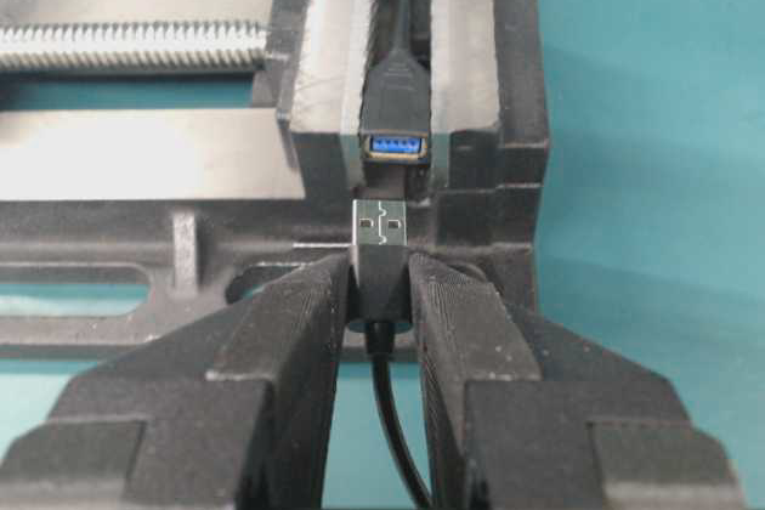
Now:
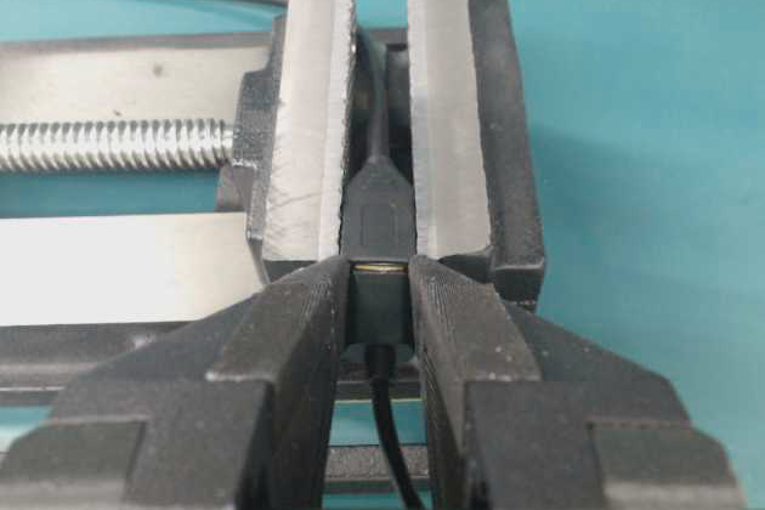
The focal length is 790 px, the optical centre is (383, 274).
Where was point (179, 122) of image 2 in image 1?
[217, 22]
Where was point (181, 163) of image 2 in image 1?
[219, 61]
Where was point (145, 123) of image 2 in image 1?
[186, 23]
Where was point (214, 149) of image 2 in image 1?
[249, 49]
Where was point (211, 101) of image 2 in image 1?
[249, 9]
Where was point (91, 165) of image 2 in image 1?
[137, 62]
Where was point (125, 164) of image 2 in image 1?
[168, 61]
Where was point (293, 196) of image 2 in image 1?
[319, 79]
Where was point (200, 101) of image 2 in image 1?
[239, 10]
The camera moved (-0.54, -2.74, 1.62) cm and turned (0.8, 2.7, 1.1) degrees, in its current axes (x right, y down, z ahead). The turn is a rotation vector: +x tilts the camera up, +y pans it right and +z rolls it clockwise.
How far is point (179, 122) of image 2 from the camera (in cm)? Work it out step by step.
Same point in image 1: (217, 22)
Lens distortion: small
Without the rotation = (217, 22) rotated by (-0.8, -2.7, -1.1) degrees = (174, 35)
Disparity in y = 35 - 122 = -87 px
Pixels from centre = 35 - 274 = -239 px
Depth = (focal length * move down - pixels from centre * move ahead) / disparity = (790 * (-2.74) - (-239) * 1.62) / (-87) = (-2164.6 - (-387.18)) / (-87) = -1777.42 / (-87) = 20.4 cm
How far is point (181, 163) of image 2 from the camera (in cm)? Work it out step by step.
Same point in image 1: (219, 61)
Lens distortion: small
Without the rotation = (219, 61) rotated by (-0.8, -2.7, -1.1) degrees = (176, 74)
Disparity in y = 74 - 163 = -89 px
Pixels from centre = 74 - 274 = -200 px
Depth = (focal length * move down - pixels from centre * move ahead) / disparity = (790 * (-2.74) - (-200) * 1.62) / (-89) = (-2164.6 - (-324)) / (-89) = -1840.6 / (-89) = 20.7 cm
